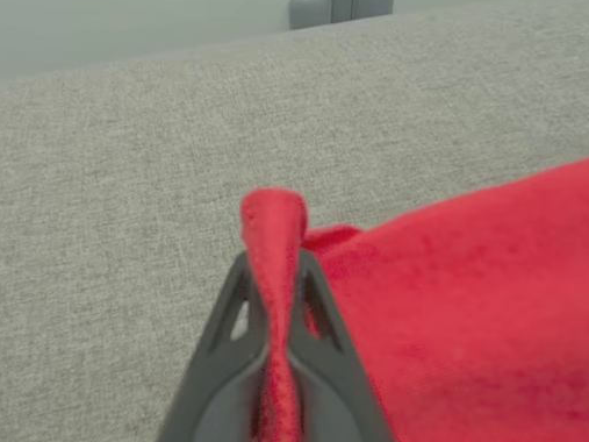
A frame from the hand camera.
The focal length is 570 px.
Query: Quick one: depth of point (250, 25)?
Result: That's 56.5 centimetres.
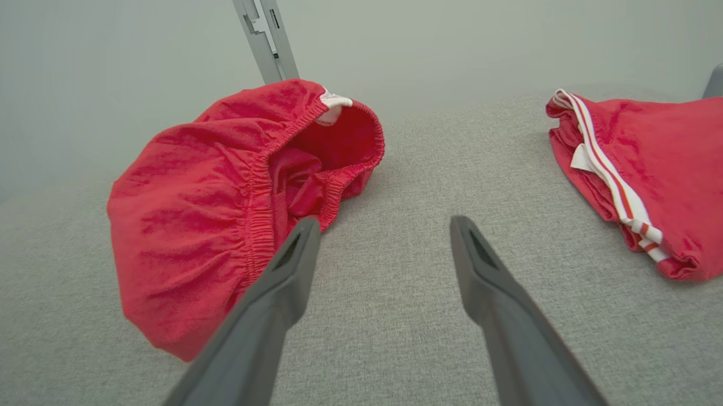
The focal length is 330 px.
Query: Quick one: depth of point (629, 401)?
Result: That's 14.6 centimetres.
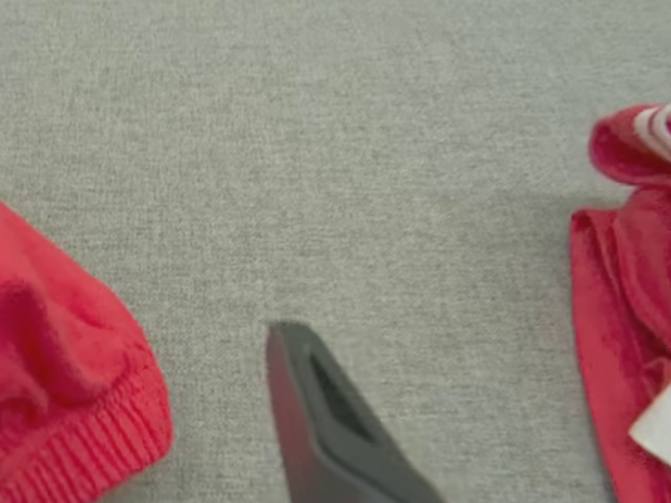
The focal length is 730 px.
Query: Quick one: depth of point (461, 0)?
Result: That's 31.5 centimetres.
